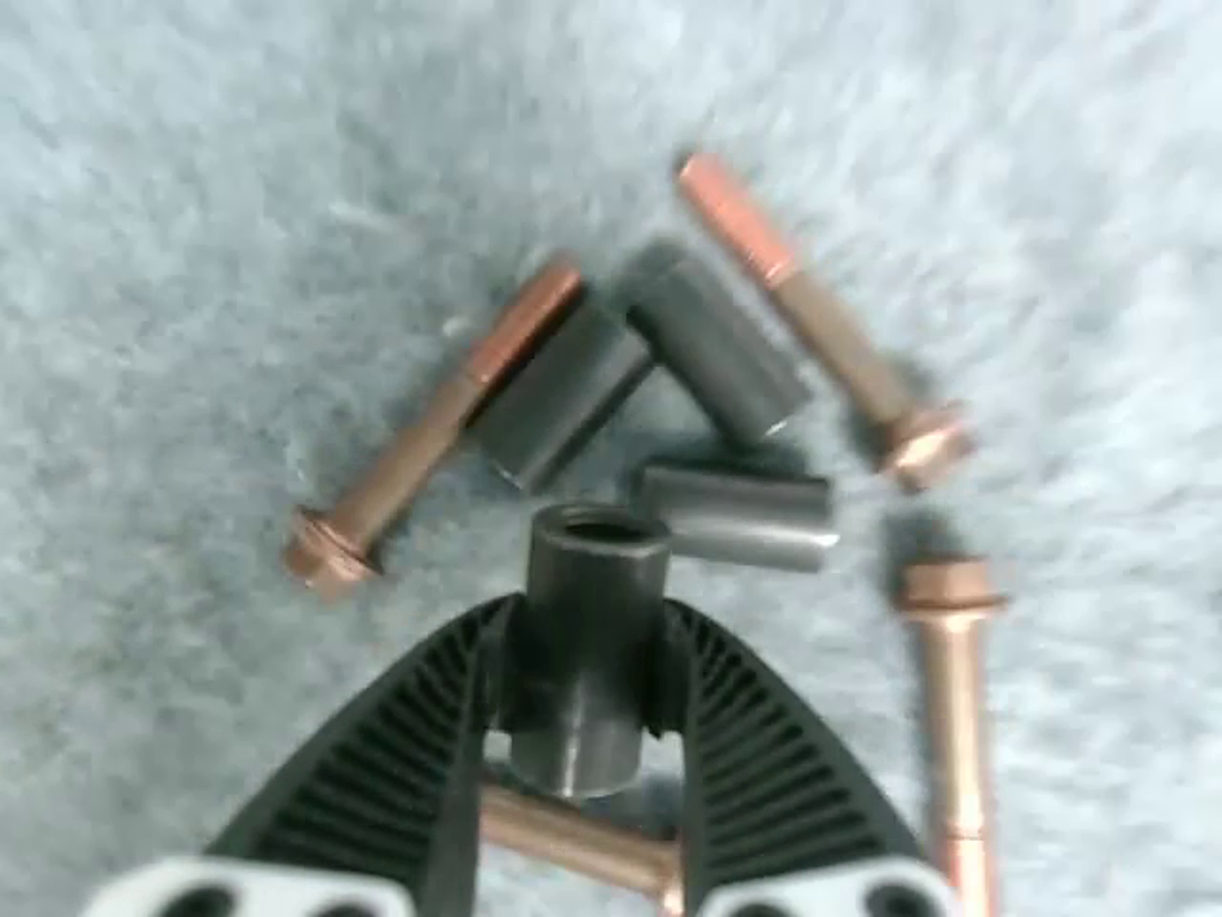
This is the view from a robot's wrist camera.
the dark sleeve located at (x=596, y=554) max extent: 4cm
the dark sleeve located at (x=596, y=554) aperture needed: 2cm
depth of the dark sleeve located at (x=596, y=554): 11cm
